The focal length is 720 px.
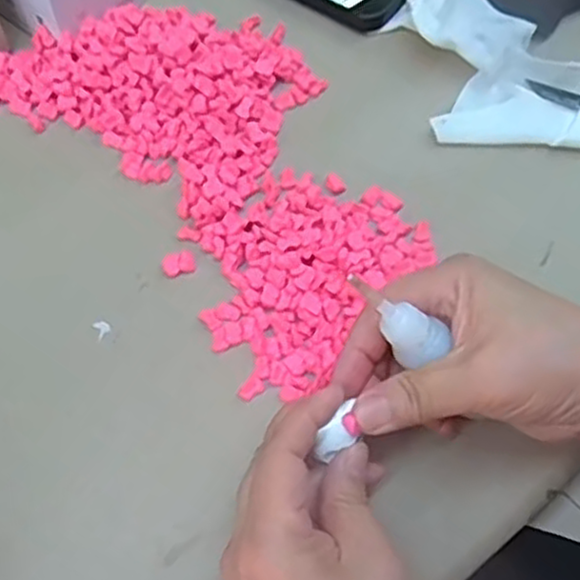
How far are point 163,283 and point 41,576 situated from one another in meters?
0.151

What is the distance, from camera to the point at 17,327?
0.363 m

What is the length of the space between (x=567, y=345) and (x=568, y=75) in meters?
0.213

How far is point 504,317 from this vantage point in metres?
0.271

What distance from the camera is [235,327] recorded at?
13.95 inches

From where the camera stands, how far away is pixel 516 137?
16.17 inches

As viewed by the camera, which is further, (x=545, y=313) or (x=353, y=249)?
(x=353, y=249)

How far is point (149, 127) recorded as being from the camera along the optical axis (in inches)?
16.14

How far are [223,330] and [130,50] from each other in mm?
174

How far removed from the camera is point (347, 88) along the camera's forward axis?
435mm

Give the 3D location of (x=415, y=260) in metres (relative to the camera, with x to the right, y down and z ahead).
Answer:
(0.063, -0.013, 0.371)

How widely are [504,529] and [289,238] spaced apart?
0.558ft

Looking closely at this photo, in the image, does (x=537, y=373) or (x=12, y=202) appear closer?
(x=537, y=373)

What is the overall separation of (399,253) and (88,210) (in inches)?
6.62

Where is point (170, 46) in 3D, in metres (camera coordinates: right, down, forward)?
(-0.066, -0.131, 0.415)

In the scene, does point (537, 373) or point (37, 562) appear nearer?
point (537, 373)

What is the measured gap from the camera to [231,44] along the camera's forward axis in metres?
0.429

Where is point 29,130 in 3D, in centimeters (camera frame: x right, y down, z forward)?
(-14.8, -8.8, 42.1)

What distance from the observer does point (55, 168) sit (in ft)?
1.347

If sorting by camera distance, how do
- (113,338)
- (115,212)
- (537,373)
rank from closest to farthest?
(537,373) → (113,338) → (115,212)

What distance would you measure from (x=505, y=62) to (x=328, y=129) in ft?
0.344

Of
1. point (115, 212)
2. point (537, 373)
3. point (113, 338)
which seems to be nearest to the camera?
point (537, 373)

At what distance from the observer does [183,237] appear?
381 millimetres
